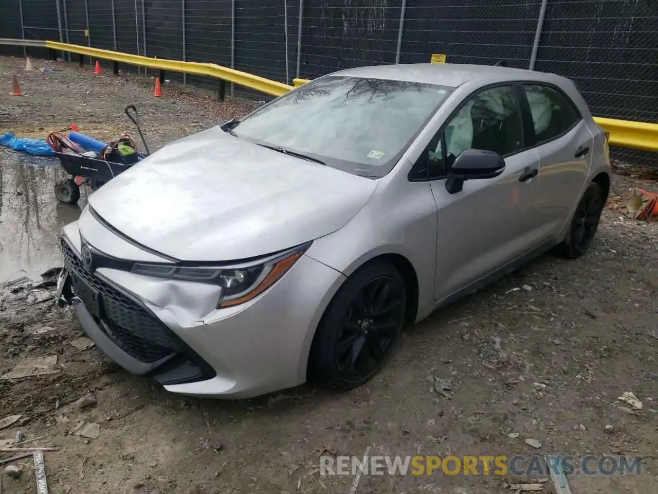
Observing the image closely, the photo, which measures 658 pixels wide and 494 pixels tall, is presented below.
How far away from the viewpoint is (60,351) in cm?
325

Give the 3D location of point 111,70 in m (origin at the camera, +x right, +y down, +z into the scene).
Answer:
(-8.09, -6.56, 20.41)

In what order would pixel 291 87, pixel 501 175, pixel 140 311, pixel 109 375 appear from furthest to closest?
pixel 291 87
pixel 501 175
pixel 109 375
pixel 140 311

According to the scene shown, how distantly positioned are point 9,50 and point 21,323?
25.5 metres

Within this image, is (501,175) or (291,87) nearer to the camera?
(501,175)

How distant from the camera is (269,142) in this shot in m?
3.62

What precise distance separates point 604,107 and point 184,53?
12.5m

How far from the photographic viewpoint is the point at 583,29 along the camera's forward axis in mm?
8094

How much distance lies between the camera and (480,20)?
30.1 feet

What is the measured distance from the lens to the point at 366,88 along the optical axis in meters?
3.82

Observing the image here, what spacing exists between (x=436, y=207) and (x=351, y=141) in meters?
0.67

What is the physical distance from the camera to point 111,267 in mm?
2631

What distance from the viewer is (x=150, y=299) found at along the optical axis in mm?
2451

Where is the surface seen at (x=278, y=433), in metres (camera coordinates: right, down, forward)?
(-0.25, 0.92, 2.71)

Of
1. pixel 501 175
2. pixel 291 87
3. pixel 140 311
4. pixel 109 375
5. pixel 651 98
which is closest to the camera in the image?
pixel 140 311

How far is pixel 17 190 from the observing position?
6.15 metres

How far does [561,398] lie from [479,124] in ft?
5.80

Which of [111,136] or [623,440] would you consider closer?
[623,440]

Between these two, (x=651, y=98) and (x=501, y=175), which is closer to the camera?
(x=501, y=175)

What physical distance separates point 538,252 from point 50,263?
3.92 m

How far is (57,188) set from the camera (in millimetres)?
5766

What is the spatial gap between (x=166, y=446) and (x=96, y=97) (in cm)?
1249

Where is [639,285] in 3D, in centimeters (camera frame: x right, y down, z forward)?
(260, 33, 459)
